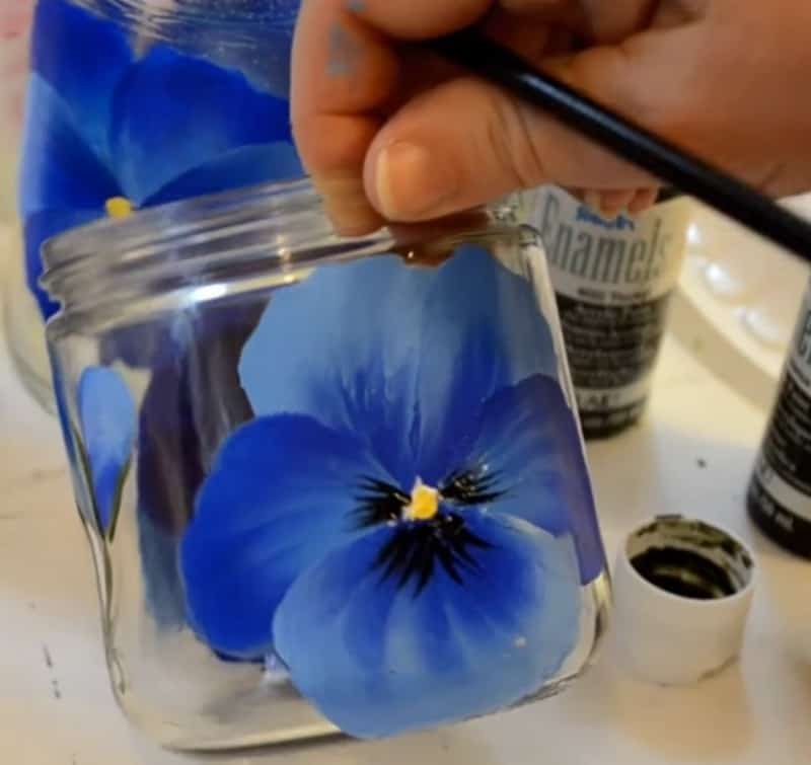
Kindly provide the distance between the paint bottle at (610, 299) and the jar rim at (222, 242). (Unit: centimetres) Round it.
15
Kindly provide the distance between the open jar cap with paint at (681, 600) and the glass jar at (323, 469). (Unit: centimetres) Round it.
10
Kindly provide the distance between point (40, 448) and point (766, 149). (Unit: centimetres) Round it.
21
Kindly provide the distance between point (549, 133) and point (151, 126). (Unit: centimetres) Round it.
12
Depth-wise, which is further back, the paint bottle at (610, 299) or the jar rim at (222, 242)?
paint bottle
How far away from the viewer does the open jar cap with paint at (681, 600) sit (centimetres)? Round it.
46
